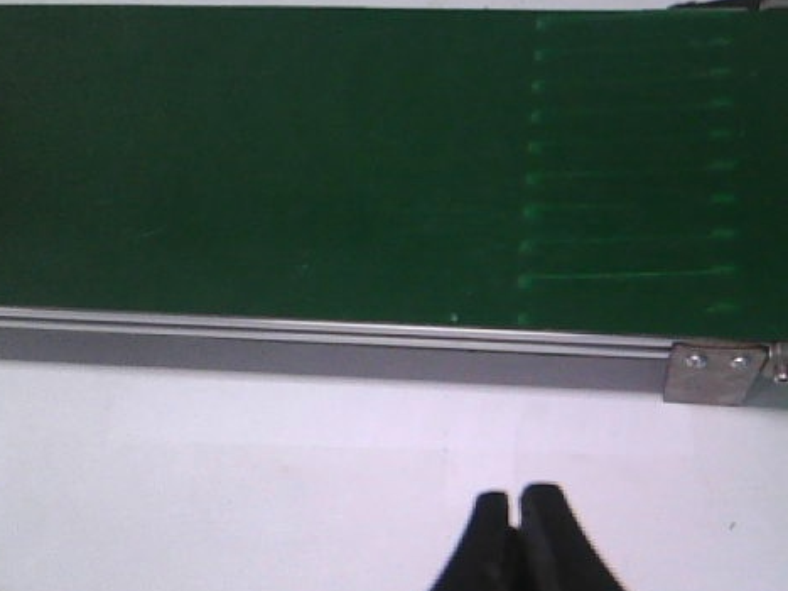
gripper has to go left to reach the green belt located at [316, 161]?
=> Yes
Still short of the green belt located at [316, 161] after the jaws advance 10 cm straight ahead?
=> Yes
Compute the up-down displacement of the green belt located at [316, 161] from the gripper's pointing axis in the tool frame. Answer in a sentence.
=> In the end effector frame, the vertical misalignment between the approach axis and the green belt located at [316, 161] is 1.5 cm up.
